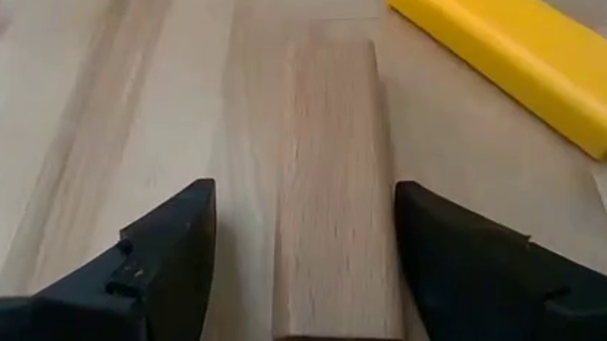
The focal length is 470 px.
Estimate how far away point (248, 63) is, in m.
0.146
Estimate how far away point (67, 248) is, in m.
0.116
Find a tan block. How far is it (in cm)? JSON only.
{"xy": [336, 190], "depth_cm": 9.9}
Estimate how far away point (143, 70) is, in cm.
14.8
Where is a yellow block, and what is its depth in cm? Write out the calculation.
Location: (533, 45)
Opposite edges: (499, 88), (549, 4)
Size in the image = sqrt((549 - 499)^2 + (88 - 4)^2) = 98 px
Real size ≈ 2.6 cm
Depth = focal length * real size / size in the image = 470 * 2.6 / 98 = 12.5 cm
